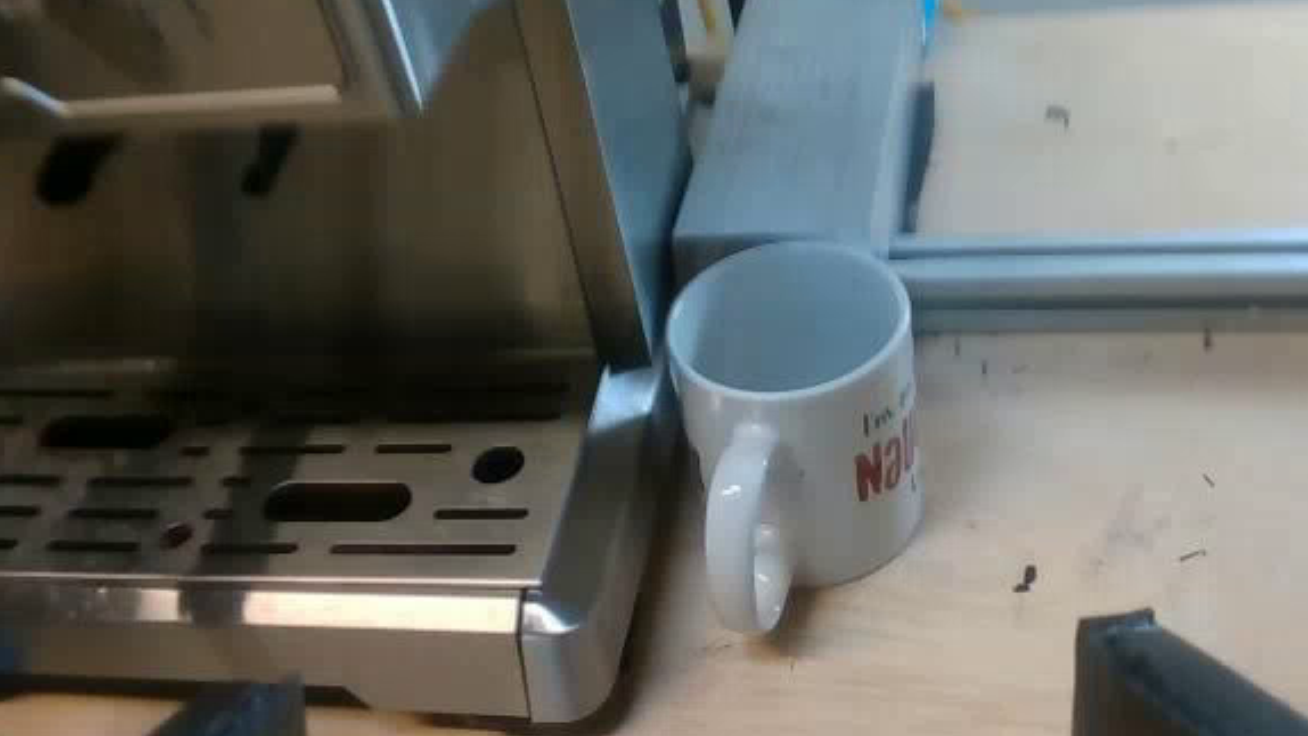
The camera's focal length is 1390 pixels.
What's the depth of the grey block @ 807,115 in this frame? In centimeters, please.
Roughly 58.1 cm from the viewpoint.
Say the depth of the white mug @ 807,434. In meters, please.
It's 0.440 m away.
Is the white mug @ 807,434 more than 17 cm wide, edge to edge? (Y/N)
N
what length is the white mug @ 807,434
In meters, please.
Around 0.121 m, longest side.
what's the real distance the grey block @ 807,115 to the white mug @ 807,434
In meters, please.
Close to 0.194 m.
